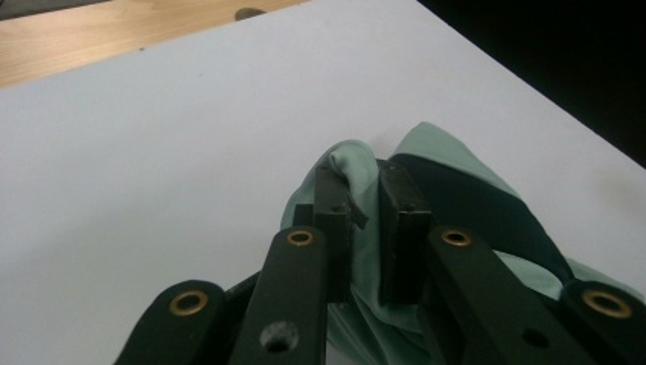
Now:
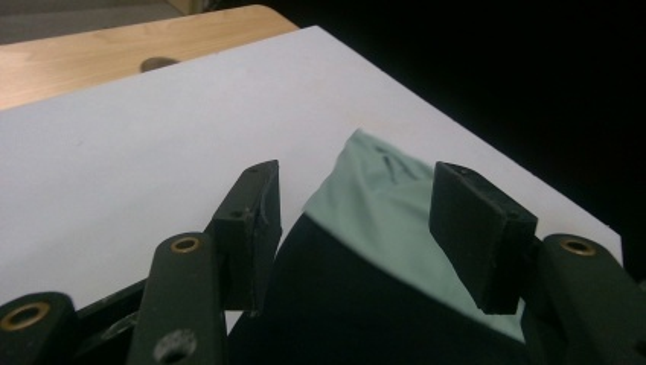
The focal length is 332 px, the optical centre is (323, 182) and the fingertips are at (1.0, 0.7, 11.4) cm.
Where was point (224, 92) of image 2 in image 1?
[306, 39]
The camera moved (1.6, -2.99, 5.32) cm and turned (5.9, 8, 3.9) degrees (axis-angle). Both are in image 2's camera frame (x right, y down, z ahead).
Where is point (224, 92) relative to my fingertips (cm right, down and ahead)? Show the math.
In image 1: (306, 39)
Lens distortion: small
Without the rotation = (306, 39) rotated by (-5.9, -8, -3.9) degrees = (252, 79)
Disparity in x = 252 − 224 = 28 px
Pixels from centre = 252 − 323 = -71 px
Depth = (focal length × move right − pixels from centre × move ahead) ÷ disparity = (332 × 1.6 − (-71) × 5.32) ÷ 28 = (531.2 − (-377.72)) ÷ 28 = 908.92 ÷ 28 = 32.5 cm
Right of the camera = (x − centre x) × depth ÷ focal length = (224 − 323) × 32.5 ÷ 332 = -9.7 cm
Down from the camera = (y − centre y) × depth ÷ focal length = (92 − 182) × 32.5 ÷ 332 = -8.8 cm
Offset = (right, down, depth) − fingertips = (-9.7, -8.8, 32.5) − (1.0, 0.7, 11.4) = (-10.7, -9.5, 21.1) cm
If I closed now, would that point be between the fingertips? no
